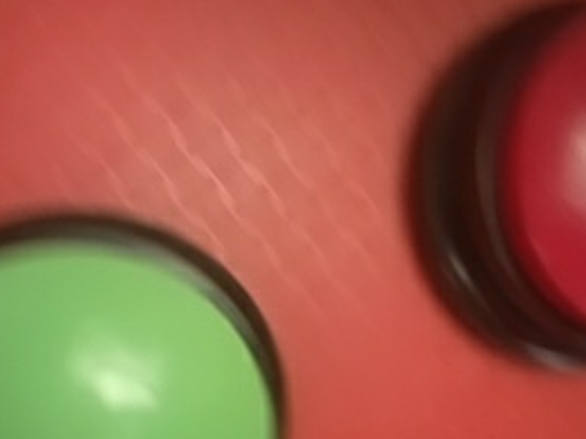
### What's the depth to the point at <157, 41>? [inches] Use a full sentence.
Relative to the camera, the point at <157, 41> sits at a depth of 6.4 inches.

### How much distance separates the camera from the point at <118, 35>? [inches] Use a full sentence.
The point at <118, 35> sits 6.3 inches from the camera.

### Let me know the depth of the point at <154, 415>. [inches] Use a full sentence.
From the viewpoint of this photo, the point at <154, 415> is 4.9 inches away.

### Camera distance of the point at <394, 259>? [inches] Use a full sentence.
The distance from the camera to the point at <394, 259> is 6.8 inches.

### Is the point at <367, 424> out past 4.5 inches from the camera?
yes

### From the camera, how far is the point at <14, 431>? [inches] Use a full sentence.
The point at <14, 431> appears at a camera distance of 4.7 inches.

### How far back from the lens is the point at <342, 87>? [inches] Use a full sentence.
From where the picture was taken, the point at <342, 87> is about 6.8 inches away.

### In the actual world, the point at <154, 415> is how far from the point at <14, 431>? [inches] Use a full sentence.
A string stretched from the point at <154, 415> to the point at <14, 431> would measure 0.9 inches.

